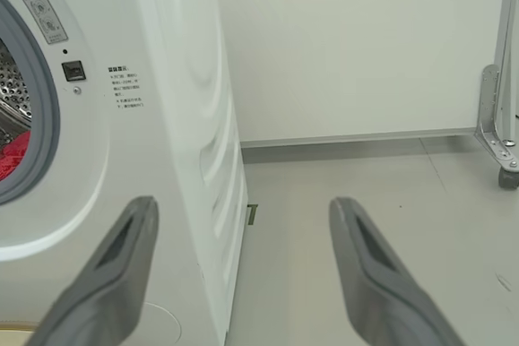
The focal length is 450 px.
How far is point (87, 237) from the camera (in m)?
0.536
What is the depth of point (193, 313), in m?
0.586
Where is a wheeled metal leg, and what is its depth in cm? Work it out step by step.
Pixel: (491, 79)
Edge pixels: (481, 80), (508, 188)
Apparent size = √((508 - 481)² + (188 - 80)²) = 111 px
Physical size ≈ 23.8 cm
Depth = focal length · physical size / apparent size = 450 · 23.8 / 111 = 96.5 cm
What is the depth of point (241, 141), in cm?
107.3
